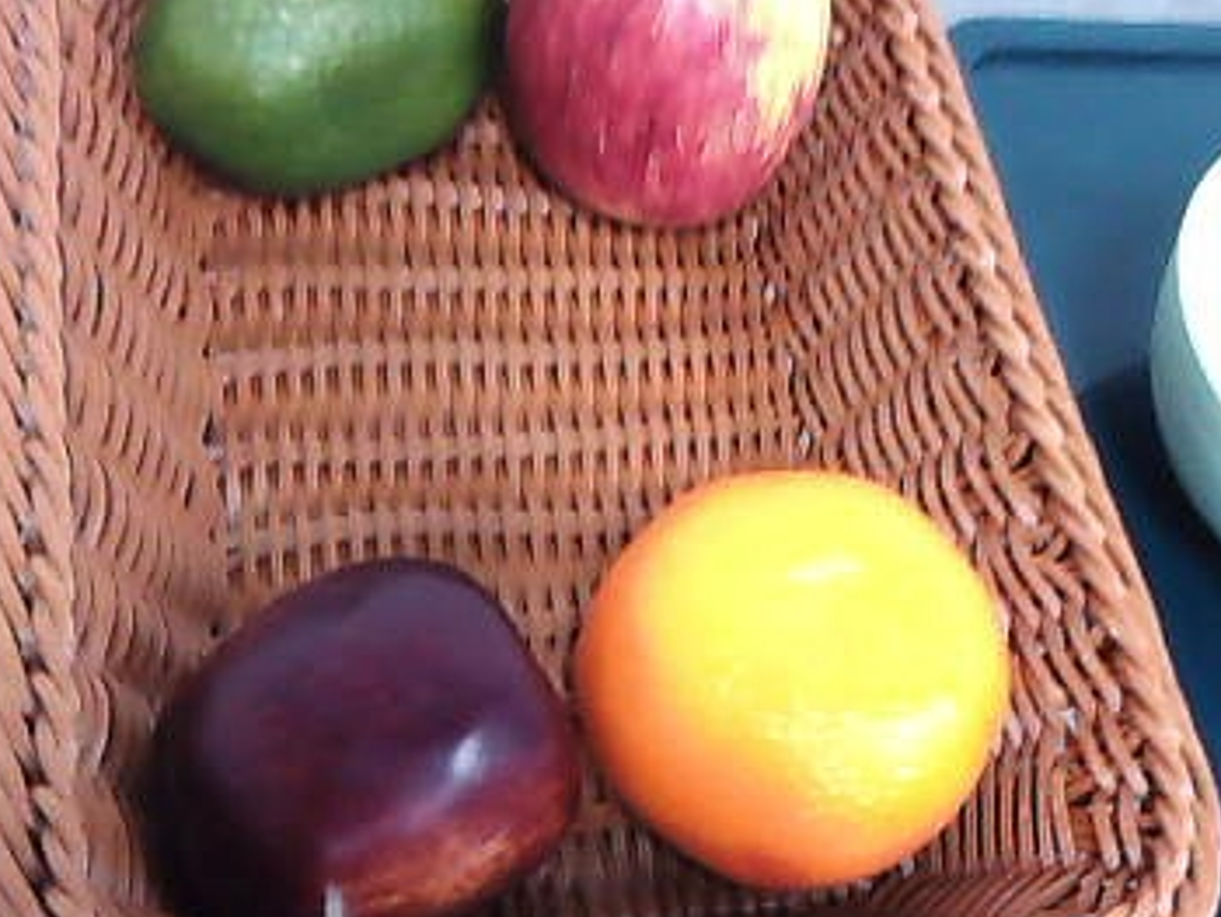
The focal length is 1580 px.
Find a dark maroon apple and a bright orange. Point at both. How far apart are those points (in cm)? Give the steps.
Dark maroon apple: at (368, 758), depth: about 24.0 cm
Bright orange: at (790, 678), depth: about 26.2 cm
Difference across the image: about 6.6 cm
Depth difference = 26.2 - 24.0 = 2.2 cm
Straight-line distance = sqrt(difference across the image^2 + depth difference^2) = sqrt(6.6^2 + 2.2^2) = 7.0 cm
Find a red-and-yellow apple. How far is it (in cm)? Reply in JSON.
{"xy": [671, 29], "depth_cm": 32.3}
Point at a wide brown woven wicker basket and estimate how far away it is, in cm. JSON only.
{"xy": [88, 461], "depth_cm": 26.7}
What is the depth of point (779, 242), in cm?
38.1
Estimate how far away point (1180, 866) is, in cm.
26.8
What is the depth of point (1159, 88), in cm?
46.4
